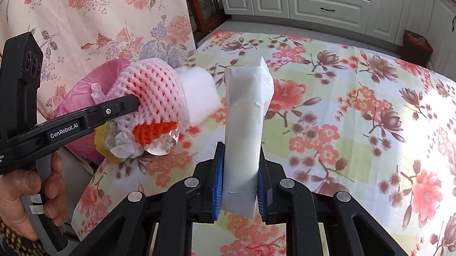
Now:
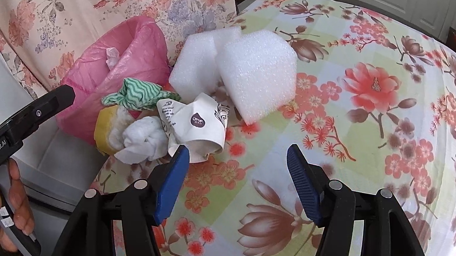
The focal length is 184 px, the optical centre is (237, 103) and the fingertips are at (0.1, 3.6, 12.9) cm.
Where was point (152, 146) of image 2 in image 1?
[133, 146]
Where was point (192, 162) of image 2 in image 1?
[159, 155]
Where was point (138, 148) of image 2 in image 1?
[125, 146]
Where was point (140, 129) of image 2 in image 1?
[126, 134]
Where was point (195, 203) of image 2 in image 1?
[162, 181]
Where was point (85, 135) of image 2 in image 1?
[82, 148]
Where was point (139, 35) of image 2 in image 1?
[120, 75]
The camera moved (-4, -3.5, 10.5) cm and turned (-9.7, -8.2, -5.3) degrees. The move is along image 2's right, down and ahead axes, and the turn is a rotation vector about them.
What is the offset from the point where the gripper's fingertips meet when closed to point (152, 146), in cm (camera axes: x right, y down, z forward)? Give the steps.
Match in image 1: (133, 146)
Lens distortion: large, but it has little effect on this depth
Corrected for the turn = (133, 146) rotated by (9.7, 8.2, 5.3) degrees = (165, 105)
Disparity in y = 105 - 146 = -41 px
Pixels from centre = 105 - 103 = 2 px
Depth = (focal length * move down - pixels from centre * move ahead) / disparity = (184 * (-3.5) - 2 * 10.5) / (-41) = (-644 - 21) / (-41) = -665 / (-41) = 16.2 cm
Right of the camera ~ -8.3 cm
Down from the camera ~ 4.2 cm
Offset = (right, down, depth) - fingertips = (-8.3, 4.2, 16.2) - (0.1, 3.6, 12.9) = (-8.4, 0.6, 3.3) cm
Between the fingers? no
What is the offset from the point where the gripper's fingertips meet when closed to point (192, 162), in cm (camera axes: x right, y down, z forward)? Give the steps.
Match in image 1: (159, 155)
Lens distortion: too large to triangulate
Depth by eye ~ 17.4 cm
Right of the camera ~ -4.5 cm
Down from the camera ~ 5.9 cm
Offset = (right, down, depth) - fingertips = (-4.5, 5.9, 17.4) - (0.1, 3.6, 12.9) = (-4.6, 2.3, 4.5) cm
Between the fingers? no
